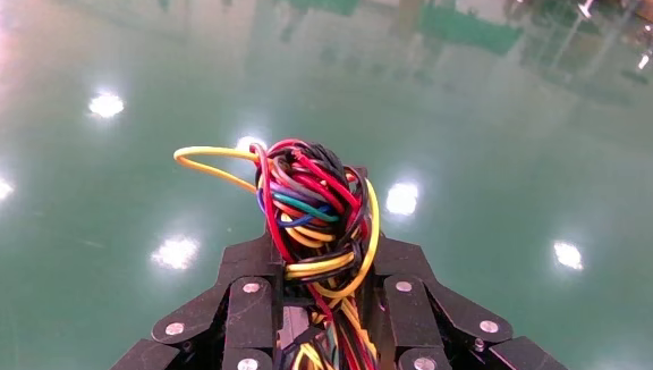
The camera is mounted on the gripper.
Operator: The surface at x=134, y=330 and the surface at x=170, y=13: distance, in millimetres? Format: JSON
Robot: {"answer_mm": 2440}
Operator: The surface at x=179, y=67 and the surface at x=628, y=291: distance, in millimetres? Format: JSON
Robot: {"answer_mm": 2357}
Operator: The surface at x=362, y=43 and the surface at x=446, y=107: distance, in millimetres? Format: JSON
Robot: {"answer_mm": 866}
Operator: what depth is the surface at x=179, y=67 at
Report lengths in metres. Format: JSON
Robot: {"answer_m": 2.650}
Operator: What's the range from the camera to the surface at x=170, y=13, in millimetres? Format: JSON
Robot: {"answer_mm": 3194}
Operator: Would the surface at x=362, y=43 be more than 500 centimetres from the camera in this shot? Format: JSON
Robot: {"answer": false}
